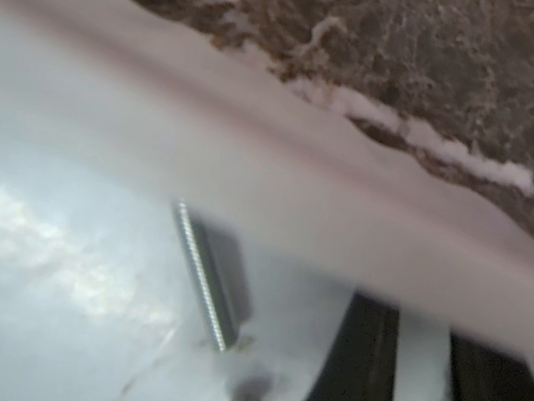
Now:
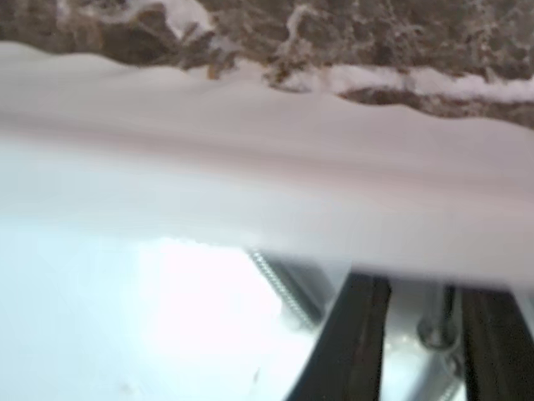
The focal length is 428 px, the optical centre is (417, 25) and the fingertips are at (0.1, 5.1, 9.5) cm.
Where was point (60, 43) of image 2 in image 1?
out of view
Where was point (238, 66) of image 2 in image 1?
[245, 49]
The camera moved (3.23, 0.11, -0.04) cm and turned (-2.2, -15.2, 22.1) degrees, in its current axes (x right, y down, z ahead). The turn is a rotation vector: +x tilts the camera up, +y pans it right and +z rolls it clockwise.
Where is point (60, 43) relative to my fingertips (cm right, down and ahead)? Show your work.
Same point in image 1: out of view, so can't triangulate
Depth ≈ 9.6 cm
Right of the camera = (x − centre x) × depth ÷ focal length = (60 − 417) × 9.6 ÷ 428 = -8.0 cm
Down from the camera = (y − centre y) × depth ÷ focal length = (43 − 25) × 9.6 ÷ 428 = 0.4 cm
Offset = (right, down, depth) − fingertips = (-8.0, 0.4, 9.6) − (0.1, 5.1, 9.5) = (-8.1, -4.7, 0.1) cm
Between the fingers? no
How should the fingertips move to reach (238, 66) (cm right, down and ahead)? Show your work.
Same point in image 1: (245, 49)
Lens distortion: small
Corrected for the turn = (245, 49) rotated by (2.2, 15.2, -22.1) degrees = (381, 70)
Disparity in x = 381 − 238 = 143 px
Pixels from centre = 381 − 417 = -36 px
Depth = (focal length × move right − pixels from centre × move ahead) ÷ disparity = (428 × 3.23 − (-36) × (-0.04)) ÷ 143 = (1382.44 − 1.44) ÷ 143 = 1381 ÷ 143 = 9.7 cm
Right of the camera = (x − centre x) × depth ÷ focal length = (238 − 417) × 9.7 ÷ 428 = -4.1 cm
Down from the camera = (y − centre y) × depth ÷ focal length = (66 − 25) × 9.7 ÷ 428 = 0.9 cm
Offset = (right, down, depth) − fingertips = (-4.1, 0.9, 9.7) − (0.1, 5.1, 9.5) = (-4.2, -4.2, 0.2) cm
Between the fingers? no
